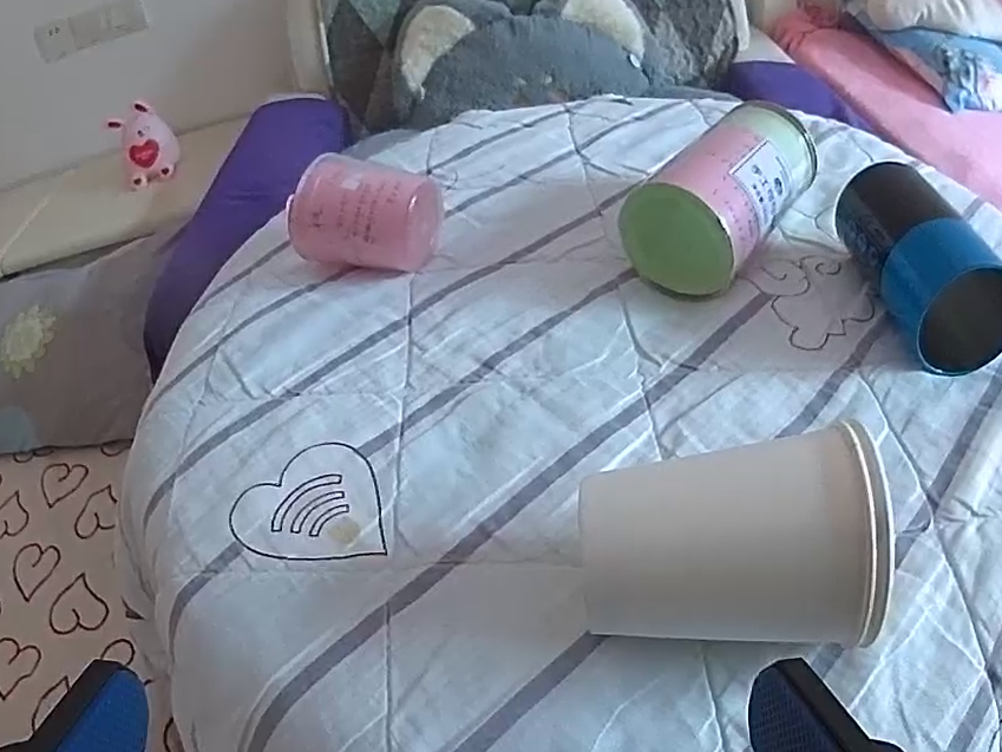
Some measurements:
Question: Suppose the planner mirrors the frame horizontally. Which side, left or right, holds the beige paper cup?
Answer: left

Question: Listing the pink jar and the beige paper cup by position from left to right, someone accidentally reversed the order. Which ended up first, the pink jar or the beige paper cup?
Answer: the beige paper cup

